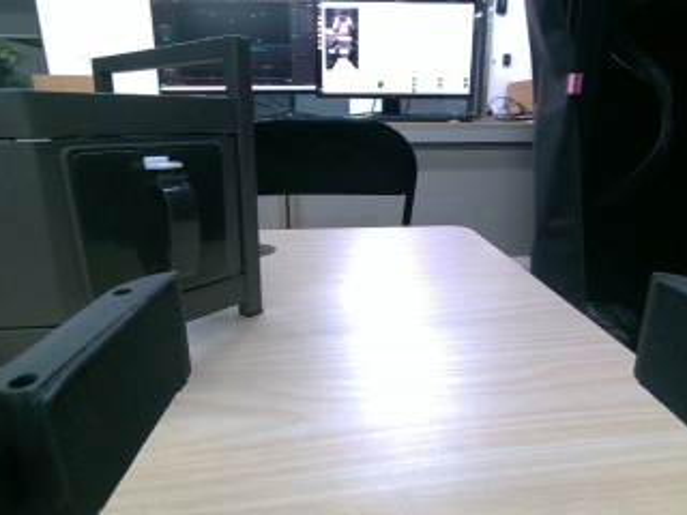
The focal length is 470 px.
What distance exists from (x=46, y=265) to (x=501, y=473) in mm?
137

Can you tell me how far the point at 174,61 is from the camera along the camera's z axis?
19.9 cm

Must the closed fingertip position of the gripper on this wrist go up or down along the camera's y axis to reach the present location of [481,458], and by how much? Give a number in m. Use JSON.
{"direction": "down", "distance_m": 0.043}

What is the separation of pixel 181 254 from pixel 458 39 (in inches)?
73.40

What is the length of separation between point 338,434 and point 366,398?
20 millimetres

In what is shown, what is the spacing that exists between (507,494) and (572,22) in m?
1.38

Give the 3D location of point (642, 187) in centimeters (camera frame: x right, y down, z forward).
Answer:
(78.5, -18.3, 117.8)

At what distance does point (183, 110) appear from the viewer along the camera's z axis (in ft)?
0.54

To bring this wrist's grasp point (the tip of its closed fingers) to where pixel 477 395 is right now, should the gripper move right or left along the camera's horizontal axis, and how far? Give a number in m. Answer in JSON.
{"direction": "right", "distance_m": 0.026}

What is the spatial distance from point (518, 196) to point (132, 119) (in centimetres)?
164.4

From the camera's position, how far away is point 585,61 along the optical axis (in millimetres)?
1184

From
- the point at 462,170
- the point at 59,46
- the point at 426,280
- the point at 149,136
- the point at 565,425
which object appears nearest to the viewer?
the point at 565,425

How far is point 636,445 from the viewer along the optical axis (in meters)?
0.12

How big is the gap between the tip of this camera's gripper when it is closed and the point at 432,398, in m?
0.05

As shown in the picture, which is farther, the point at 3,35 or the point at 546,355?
the point at 3,35

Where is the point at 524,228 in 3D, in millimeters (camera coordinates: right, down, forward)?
(659, -105, 1661)

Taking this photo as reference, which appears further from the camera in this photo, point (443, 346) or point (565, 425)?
point (443, 346)

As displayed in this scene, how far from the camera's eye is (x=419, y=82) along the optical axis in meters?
1.80

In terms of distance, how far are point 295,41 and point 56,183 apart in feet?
6.06

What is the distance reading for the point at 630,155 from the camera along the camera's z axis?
1201 millimetres

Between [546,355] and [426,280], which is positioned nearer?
[546,355]

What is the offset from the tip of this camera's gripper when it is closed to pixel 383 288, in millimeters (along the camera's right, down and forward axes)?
(6, 9, 127)

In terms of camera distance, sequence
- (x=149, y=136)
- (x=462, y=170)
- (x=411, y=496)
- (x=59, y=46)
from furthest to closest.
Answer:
(x=59, y=46)
(x=462, y=170)
(x=149, y=136)
(x=411, y=496)

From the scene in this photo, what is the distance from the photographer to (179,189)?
146 millimetres

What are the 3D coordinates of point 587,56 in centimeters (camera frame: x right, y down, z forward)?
(63.6, -52.4, 118.0)

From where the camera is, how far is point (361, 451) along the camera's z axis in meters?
0.12

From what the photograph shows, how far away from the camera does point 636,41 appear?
3.784 ft
